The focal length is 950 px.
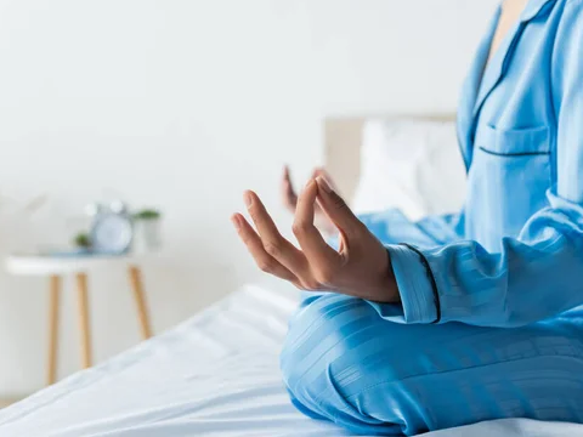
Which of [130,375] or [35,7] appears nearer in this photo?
[130,375]

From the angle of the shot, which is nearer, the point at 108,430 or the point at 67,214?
the point at 108,430

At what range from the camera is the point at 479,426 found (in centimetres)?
96

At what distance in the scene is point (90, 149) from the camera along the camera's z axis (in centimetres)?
319

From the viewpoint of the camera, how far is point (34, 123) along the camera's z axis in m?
3.22

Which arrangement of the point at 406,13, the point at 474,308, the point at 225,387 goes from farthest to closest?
the point at 406,13 → the point at 225,387 → the point at 474,308

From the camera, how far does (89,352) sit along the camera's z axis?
2.88 meters

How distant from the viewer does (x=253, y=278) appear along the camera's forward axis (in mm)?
3121

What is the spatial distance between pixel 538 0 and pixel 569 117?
200 millimetres

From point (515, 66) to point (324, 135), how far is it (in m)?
1.72

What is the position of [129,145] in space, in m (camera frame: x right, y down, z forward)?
(-0.54, -0.24, 3.16)

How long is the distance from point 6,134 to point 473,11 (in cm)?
160

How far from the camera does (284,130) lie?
3021mm

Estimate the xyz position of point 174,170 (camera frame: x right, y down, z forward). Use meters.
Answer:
(-0.39, -0.16, 3.13)

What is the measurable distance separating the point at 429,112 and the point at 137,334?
1239 mm

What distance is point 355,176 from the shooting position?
2.82m

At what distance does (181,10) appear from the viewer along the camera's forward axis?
10.1ft

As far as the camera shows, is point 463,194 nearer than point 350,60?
Yes

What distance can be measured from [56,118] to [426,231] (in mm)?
1999

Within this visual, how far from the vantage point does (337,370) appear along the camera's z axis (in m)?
0.98

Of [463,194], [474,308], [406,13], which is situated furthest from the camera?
[406,13]

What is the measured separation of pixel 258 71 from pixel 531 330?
6.93 ft

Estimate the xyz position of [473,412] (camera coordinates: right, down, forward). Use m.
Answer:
(0.19, 0.20, 0.98)
